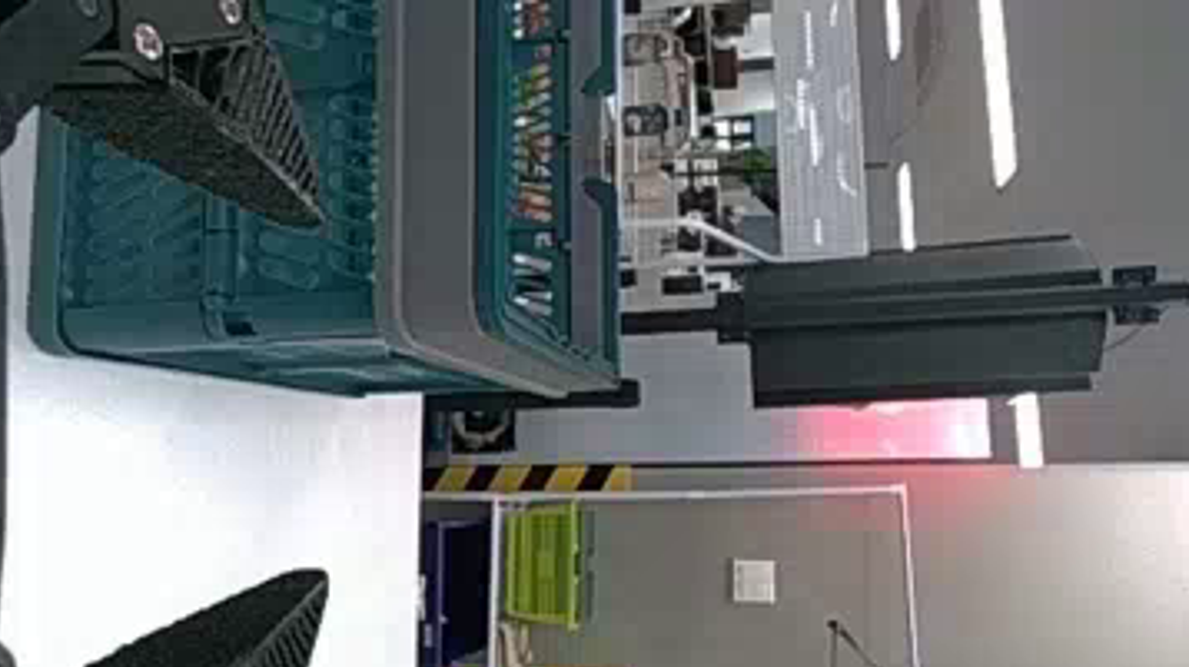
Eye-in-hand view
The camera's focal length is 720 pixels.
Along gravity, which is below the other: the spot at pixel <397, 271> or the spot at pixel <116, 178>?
spot at pixel <116, 178>
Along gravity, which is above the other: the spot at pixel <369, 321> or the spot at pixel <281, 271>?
spot at pixel <369, 321>
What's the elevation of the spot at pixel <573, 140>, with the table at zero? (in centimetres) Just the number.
20.0
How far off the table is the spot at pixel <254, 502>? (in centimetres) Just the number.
0.0
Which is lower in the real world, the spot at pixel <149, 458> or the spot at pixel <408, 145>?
spot at pixel <149, 458>
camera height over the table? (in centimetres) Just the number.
34.0
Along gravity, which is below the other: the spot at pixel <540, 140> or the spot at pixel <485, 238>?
spot at pixel <540, 140>
